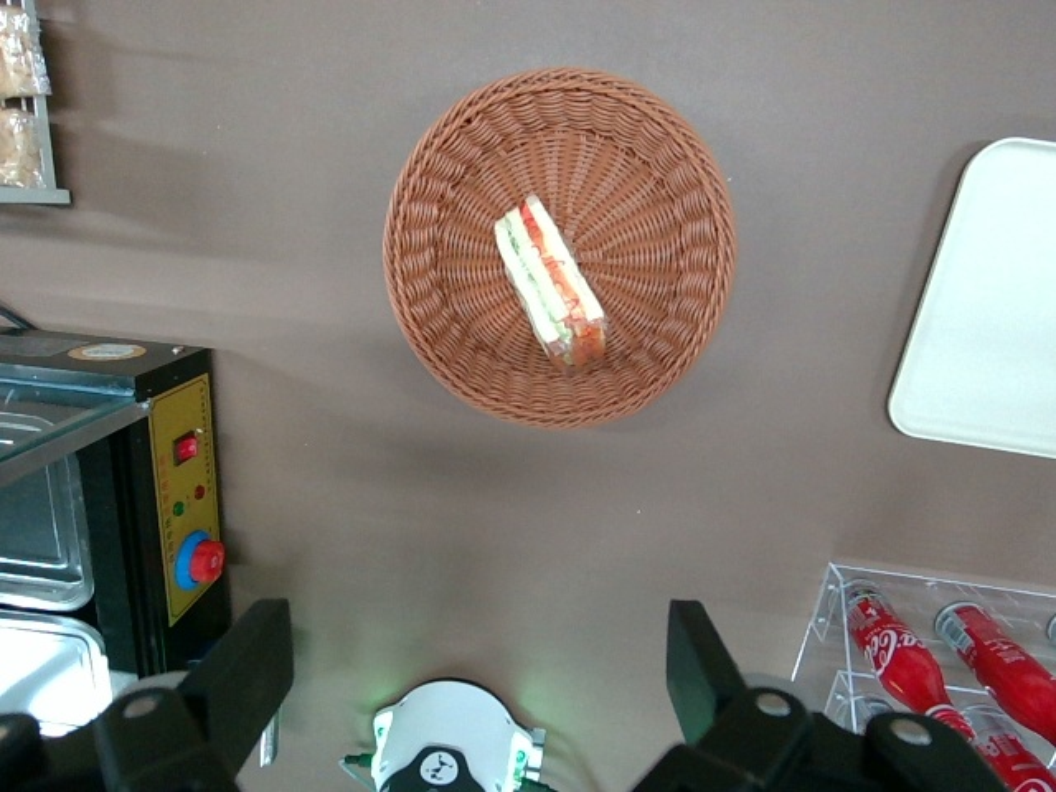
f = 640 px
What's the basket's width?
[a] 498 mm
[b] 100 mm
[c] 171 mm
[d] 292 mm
[d]
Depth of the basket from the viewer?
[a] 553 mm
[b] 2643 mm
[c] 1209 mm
[a]
